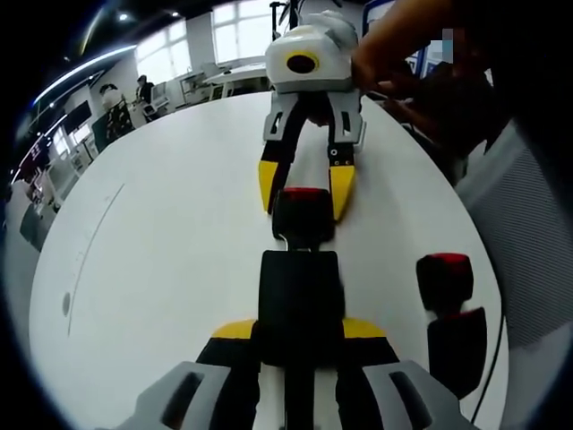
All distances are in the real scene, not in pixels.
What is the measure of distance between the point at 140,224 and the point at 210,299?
0.143 metres

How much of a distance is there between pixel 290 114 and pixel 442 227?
0.207m

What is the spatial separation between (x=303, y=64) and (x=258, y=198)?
14.3cm

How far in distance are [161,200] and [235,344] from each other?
208 mm

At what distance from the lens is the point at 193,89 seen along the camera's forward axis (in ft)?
9.405

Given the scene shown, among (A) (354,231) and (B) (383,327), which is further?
(A) (354,231)

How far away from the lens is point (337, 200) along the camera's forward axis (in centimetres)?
16.0

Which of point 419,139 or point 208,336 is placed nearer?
point 208,336

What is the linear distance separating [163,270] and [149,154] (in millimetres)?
291

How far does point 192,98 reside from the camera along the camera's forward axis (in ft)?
9.820

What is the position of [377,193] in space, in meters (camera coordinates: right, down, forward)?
(0.092, -0.039, 0.195)

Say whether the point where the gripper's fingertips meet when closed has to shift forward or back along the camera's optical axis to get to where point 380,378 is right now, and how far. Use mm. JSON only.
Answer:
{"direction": "back", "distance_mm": 69}

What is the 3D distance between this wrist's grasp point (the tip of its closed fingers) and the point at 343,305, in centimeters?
3.5

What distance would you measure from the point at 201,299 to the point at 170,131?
442 mm

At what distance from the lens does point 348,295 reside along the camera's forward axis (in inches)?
5.22

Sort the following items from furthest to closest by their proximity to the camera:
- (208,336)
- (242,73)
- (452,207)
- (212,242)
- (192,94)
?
(192,94), (242,73), (452,207), (212,242), (208,336)

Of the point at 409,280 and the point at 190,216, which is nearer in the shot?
the point at 409,280

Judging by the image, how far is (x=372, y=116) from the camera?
0.343 metres

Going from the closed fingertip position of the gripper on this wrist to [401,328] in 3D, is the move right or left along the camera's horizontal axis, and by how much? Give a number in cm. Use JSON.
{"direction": "right", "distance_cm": 7.8}

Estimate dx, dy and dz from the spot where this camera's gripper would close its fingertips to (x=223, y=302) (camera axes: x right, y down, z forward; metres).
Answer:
(-0.058, -0.002, 0.014)

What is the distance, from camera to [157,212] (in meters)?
0.184

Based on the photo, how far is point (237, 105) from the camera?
0.415 m

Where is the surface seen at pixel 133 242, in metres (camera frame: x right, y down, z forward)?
(-0.185, 0.017, 0.160)

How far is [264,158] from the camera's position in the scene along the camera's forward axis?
0.174 metres

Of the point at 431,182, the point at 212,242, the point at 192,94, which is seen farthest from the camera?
the point at 192,94

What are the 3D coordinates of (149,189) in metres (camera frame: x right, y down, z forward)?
(-0.211, -0.056, 0.212)

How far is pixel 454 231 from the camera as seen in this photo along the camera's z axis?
16.3 centimetres
